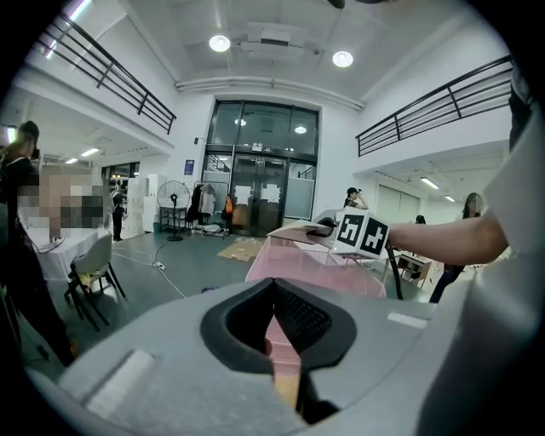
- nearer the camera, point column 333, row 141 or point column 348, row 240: point column 348, row 240
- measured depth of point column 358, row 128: 11.1 ft
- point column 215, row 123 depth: 11.2 ft
